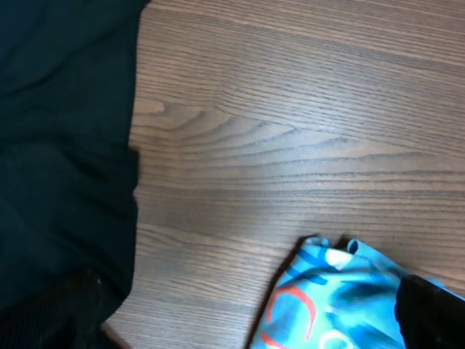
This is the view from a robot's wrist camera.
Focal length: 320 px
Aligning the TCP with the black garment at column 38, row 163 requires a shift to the left.
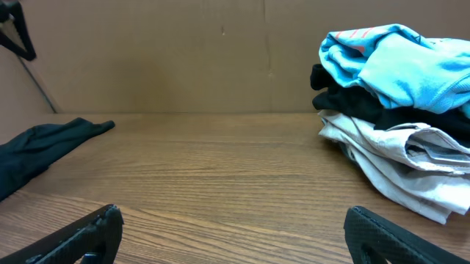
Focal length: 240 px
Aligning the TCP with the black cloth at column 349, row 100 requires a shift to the right.
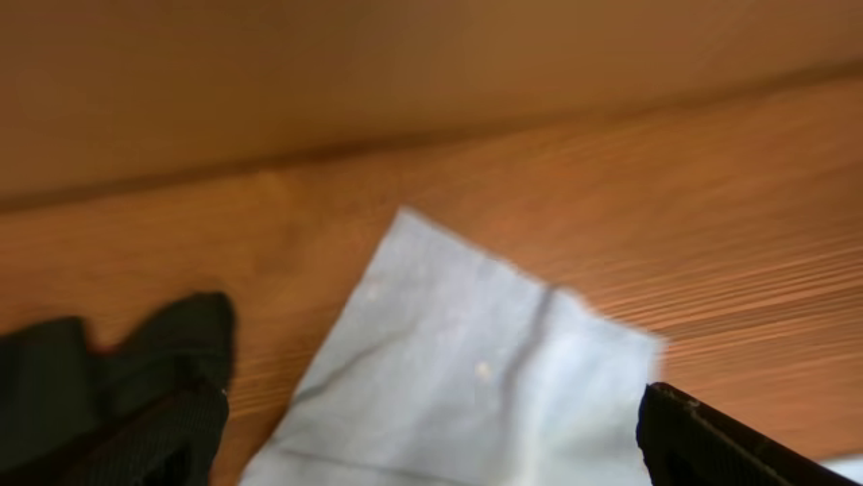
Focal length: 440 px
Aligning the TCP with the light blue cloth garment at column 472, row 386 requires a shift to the right.
